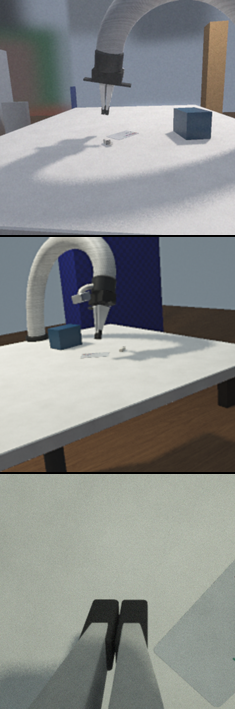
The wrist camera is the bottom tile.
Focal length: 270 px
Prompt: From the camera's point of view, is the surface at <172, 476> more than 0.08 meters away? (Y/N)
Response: Y

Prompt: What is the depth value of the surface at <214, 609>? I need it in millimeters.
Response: It's 159 millimeters away.

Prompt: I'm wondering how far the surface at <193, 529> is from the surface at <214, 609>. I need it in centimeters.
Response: Roughly 4.9 centimeters.

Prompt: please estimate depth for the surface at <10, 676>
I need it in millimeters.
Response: Around 203 millimeters.

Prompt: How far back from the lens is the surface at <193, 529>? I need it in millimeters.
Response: I'd estimate 159 millimeters.

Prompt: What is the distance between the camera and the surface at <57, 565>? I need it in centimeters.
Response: Roughly 18.5 centimeters from the viewpoint.

